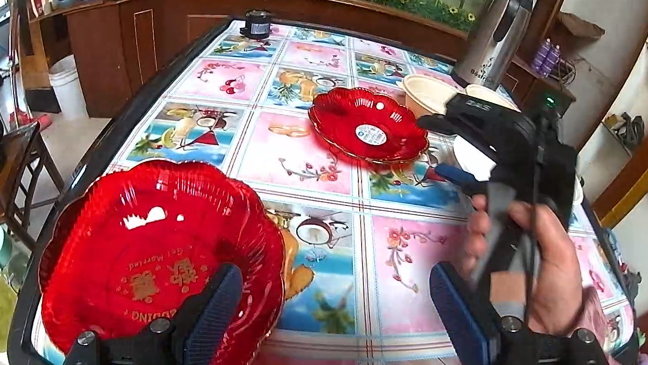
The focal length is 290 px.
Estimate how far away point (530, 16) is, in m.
0.45
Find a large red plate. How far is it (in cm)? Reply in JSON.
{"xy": [153, 251], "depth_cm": 20.9}
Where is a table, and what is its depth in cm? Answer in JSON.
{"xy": [311, 171], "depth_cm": 31.8}
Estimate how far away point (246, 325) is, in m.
0.17
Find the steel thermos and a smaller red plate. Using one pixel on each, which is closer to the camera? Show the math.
Steel thermos: pixel (494, 36), depth ≈ 48.5 cm
Smaller red plate: pixel (367, 127), depth ≈ 39.8 cm
Depths: 39.8 < 48.5
Closer to the camera: smaller red plate
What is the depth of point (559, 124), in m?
0.17
